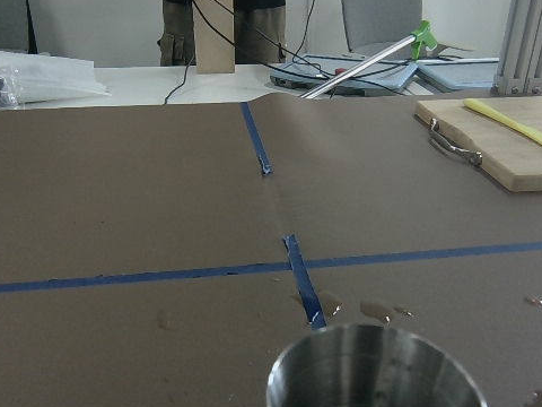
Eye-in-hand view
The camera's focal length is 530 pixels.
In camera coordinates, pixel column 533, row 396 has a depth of 0.265 m.
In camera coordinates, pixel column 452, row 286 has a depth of 0.348 m.
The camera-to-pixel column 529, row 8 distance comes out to 0.688 m.
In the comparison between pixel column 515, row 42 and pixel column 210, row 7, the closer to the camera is pixel column 515, row 42.
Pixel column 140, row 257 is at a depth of 0.378 m.
